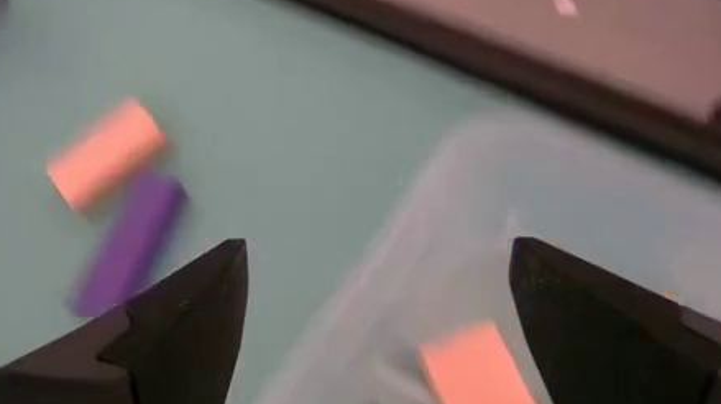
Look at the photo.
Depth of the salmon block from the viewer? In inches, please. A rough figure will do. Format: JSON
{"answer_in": 7}
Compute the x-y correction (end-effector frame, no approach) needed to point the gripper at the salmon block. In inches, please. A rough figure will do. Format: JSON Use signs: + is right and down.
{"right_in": 2, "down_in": 3}
